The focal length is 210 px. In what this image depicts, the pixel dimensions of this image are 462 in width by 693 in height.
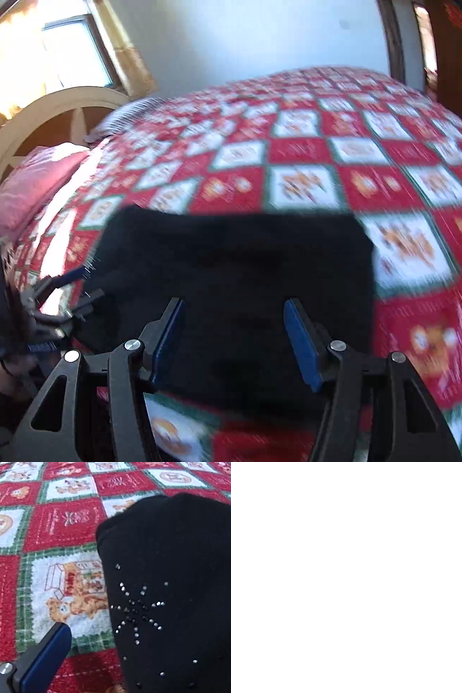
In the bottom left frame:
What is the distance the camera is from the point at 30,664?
7.6 cm

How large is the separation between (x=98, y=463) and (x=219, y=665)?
395mm

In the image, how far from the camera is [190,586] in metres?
0.101

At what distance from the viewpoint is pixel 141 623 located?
0.327 feet

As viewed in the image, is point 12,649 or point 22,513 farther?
point 22,513

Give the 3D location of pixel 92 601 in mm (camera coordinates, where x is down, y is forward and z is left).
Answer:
(16, 142, 16)

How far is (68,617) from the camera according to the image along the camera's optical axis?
133 mm

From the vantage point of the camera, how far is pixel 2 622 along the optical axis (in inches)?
4.95

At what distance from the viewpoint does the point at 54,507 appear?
23.2cm

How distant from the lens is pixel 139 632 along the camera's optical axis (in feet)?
0.322

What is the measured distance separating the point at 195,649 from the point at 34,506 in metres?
0.235

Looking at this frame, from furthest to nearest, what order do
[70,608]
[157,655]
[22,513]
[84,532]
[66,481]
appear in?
1. [66,481]
2. [22,513]
3. [84,532]
4. [70,608]
5. [157,655]

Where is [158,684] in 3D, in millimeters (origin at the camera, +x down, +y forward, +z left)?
(49, 84, -18)

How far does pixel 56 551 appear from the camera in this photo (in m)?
0.176

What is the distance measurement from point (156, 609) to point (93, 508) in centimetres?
16.8

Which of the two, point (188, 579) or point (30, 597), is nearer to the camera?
point (188, 579)

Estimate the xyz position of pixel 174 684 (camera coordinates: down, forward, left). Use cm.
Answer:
(4.9, 8.3, -2.4)

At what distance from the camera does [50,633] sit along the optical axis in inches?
3.96

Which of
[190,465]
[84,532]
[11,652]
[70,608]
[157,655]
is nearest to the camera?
[157,655]

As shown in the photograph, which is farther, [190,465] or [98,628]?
[190,465]

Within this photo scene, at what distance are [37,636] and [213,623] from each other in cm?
10.3

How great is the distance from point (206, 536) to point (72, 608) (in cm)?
9.8

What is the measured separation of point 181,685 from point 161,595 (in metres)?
0.046
